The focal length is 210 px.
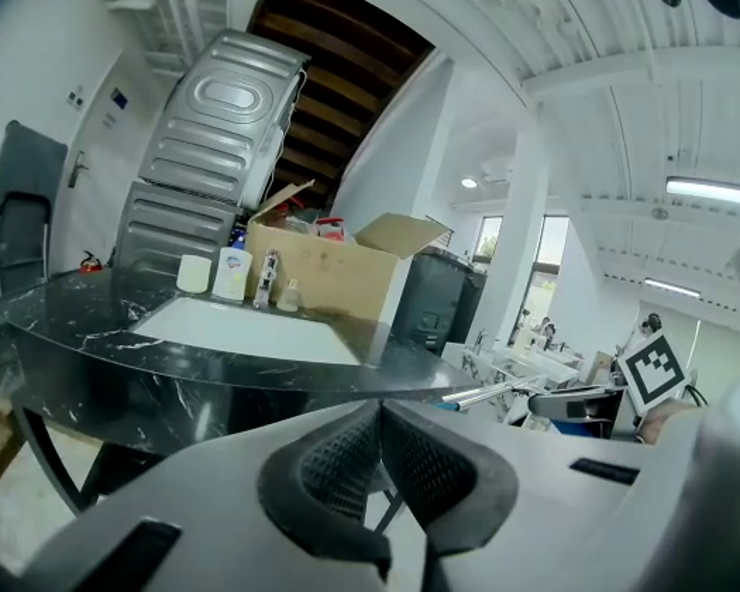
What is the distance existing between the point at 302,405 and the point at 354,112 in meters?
2.292

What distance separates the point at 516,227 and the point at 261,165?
1.742m

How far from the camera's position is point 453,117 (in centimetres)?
112.0

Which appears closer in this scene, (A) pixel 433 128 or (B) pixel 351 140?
(A) pixel 433 128

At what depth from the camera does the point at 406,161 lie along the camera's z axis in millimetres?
1309

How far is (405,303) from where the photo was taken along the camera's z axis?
143.4cm

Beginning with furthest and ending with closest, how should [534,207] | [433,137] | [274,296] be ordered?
[534,207]
[433,137]
[274,296]

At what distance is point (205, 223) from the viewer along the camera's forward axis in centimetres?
74.7

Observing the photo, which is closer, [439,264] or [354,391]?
[354,391]

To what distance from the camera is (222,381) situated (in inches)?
9.10

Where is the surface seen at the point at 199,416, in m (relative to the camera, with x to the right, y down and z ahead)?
(-0.227, 0.158, 0.216)

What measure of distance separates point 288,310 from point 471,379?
577 mm

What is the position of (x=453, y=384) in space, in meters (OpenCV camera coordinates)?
(0.188, 0.200, 0.442)

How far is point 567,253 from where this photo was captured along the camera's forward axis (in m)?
4.516

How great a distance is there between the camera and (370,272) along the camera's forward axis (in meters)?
0.817

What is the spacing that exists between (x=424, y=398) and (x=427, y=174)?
120.0 centimetres

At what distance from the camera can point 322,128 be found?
69.01 inches

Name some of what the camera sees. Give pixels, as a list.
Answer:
- squeegee (492,392)
